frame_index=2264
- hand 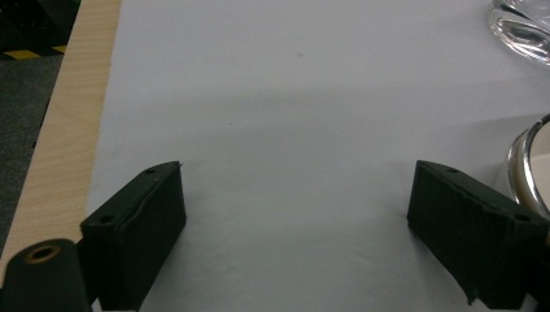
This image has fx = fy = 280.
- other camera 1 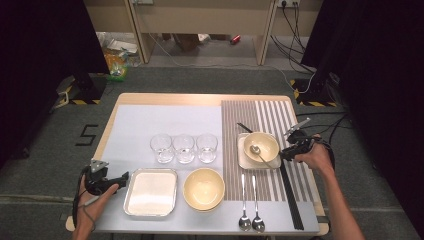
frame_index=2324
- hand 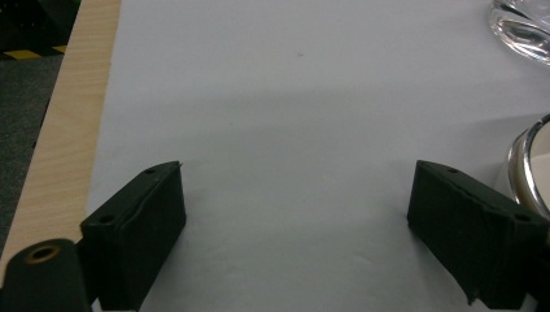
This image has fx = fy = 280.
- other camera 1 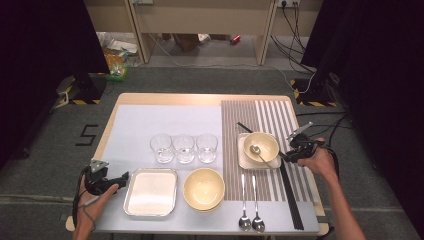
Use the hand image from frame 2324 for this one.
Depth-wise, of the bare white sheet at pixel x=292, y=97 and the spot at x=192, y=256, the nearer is the spot at x=192, y=256.
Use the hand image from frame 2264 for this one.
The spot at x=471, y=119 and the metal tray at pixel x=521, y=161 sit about 45 mm from each other.
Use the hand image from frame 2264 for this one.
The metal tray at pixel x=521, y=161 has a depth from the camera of 85 mm.
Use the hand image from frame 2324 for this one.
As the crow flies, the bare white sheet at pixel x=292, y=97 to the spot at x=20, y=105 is 1103 mm.
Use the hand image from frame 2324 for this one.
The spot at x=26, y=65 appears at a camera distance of 956 mm.
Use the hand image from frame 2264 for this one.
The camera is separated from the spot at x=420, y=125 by 114 mm.
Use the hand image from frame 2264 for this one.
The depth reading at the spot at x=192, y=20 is 157 mm.
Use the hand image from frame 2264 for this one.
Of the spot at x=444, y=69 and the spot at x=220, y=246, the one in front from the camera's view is the spot at x=220, y=246.
